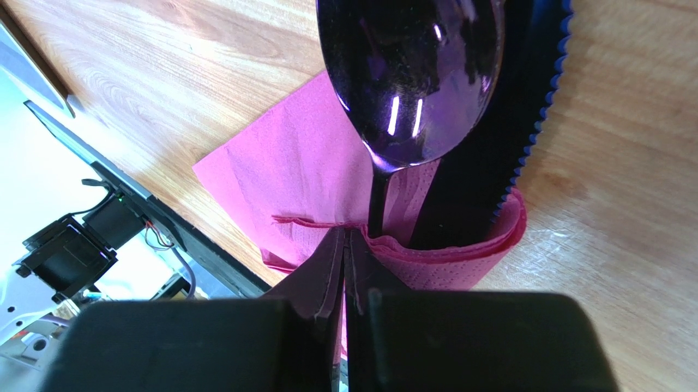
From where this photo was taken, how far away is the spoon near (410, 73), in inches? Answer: 2.8 in
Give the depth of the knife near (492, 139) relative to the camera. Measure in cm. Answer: 7.5 cm
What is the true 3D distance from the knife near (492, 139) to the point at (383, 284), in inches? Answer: 1.6 in
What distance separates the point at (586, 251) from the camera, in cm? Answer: 8.2 cm
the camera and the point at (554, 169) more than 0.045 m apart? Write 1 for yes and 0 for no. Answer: 1
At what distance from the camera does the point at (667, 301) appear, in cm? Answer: 7.8 cm
